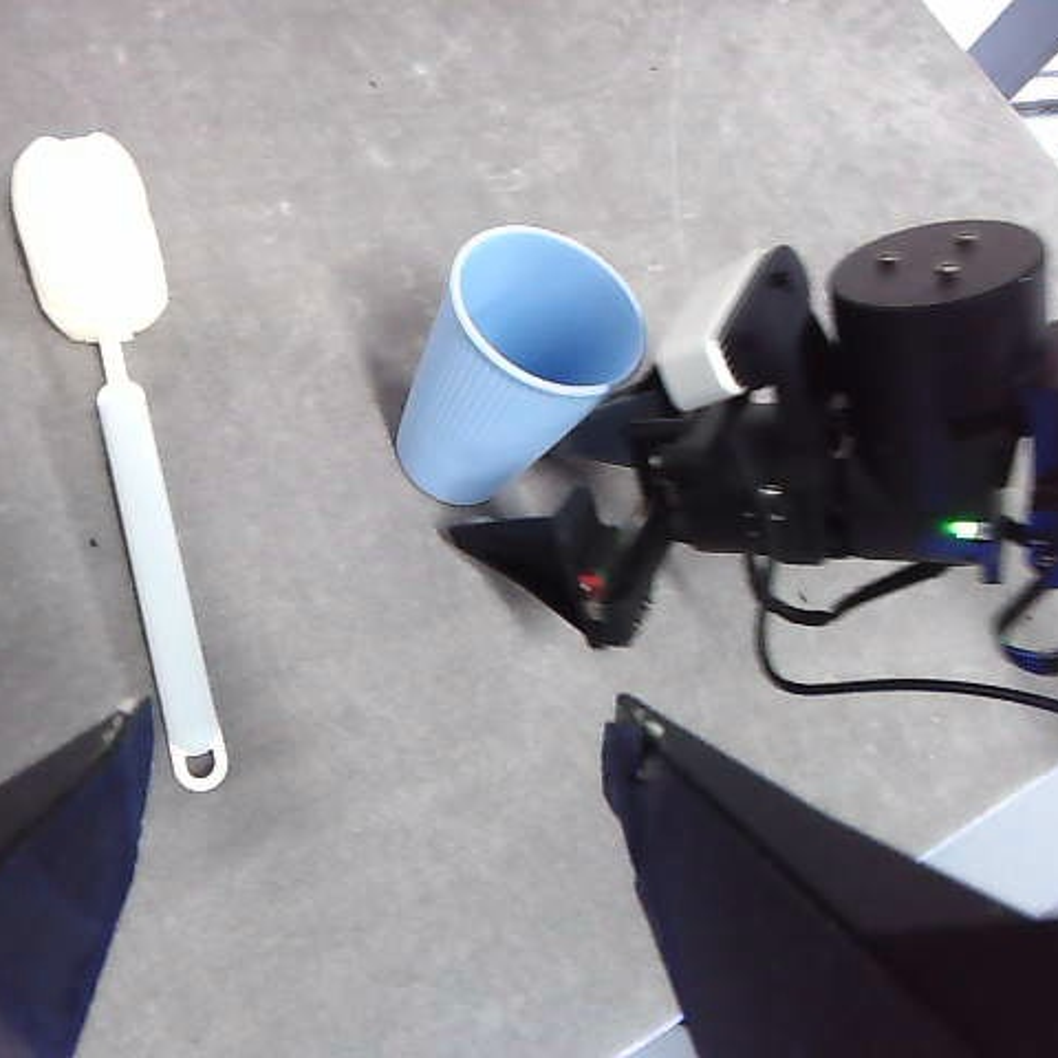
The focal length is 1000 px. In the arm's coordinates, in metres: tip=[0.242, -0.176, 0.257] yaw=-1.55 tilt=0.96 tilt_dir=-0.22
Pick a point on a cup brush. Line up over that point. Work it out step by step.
Cup brush: at (135, 488)
Spot straight below the gripper: (147, 993)
Offset right in the picture ≈ -0.030 m
Offset up in the picture ≈ 0.176 m
Picture right, in the arm's axes = (cos(yaw), sin(yaw)) = (cos(-1.55), sin(-1.55)) = (0.021, -1.000)
Picture up, in the arm's axes = (-sin(yaw), cos(yaw)) = (1.000, 0.021)
Move = offset right × picture right + offset up × picture up = -0.030 × (0.021, -1.000) + 0.176 × (1.000, 0.021) = (0.175, 0.034) m
New position = tip + move = (0.242, -0.176) + (0.175, 0.034) = (0.417, -0.142) m
Distance to move = √(0.175² + 0.034²) = 0.178 m
Lined up to begin with (within 0.02 m)? 0.178 ≥ 0.02, so no
